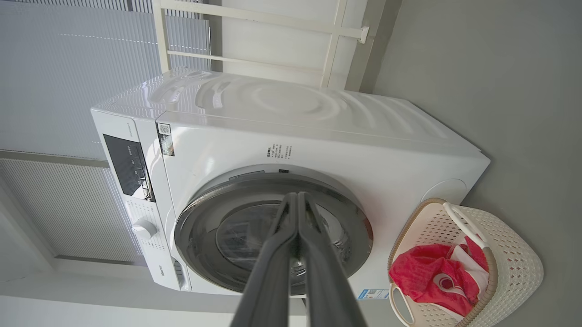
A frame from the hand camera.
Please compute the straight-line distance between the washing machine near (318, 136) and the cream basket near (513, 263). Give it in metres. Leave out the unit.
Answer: 0.395
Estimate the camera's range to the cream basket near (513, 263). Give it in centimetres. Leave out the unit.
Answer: 34.9
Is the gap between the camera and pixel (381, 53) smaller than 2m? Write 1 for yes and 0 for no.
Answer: 1
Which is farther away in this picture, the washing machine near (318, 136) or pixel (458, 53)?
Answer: pixel (458, 53)
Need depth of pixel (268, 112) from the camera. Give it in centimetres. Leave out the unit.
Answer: 51.7
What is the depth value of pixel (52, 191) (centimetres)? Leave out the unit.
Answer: 146.8
